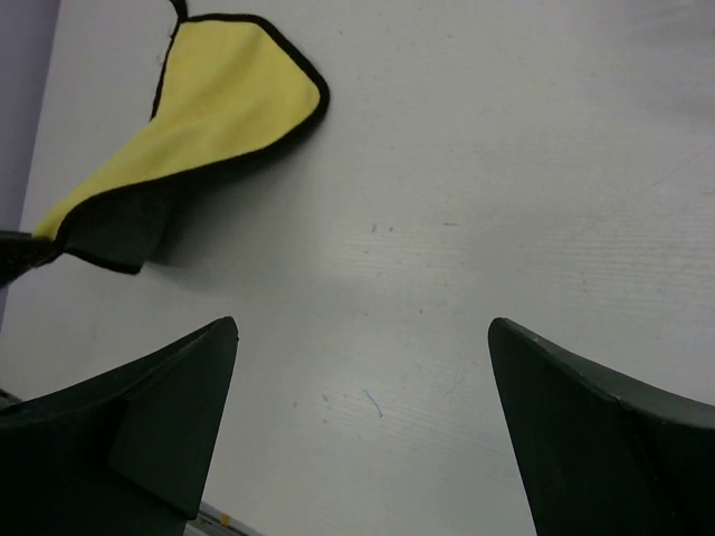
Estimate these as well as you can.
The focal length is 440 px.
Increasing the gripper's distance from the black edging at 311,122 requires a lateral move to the right.
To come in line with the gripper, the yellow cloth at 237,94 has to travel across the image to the right.
